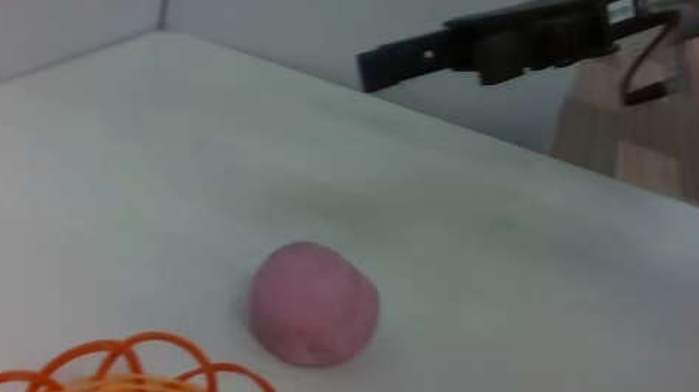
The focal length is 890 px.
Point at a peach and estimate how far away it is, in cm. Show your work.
Pixel: (313, 303)
Endpoints: (260, 267), (363, 349)
Size in the image = √((363 - 260)² + (349 - 267)²) = 132 px
Real size ≈ 6.2 cm
Distance = focal length · real size / size in the image = 890 · 6.2 / 132 = 41.8 cm
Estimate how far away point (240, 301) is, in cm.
45.7
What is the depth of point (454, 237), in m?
0.58
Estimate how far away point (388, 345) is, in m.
0.45
